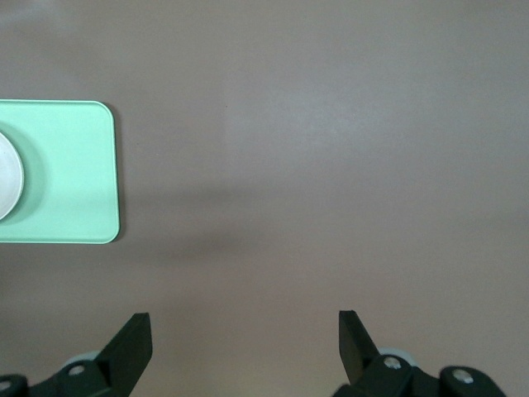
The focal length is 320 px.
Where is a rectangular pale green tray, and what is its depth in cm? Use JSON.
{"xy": [63, 140], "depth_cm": 58.8}
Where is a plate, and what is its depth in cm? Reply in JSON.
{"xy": [11, 171], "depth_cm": 59.5}
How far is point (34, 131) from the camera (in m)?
0.58
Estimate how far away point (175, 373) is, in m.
0.67
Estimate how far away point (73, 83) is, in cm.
57.5
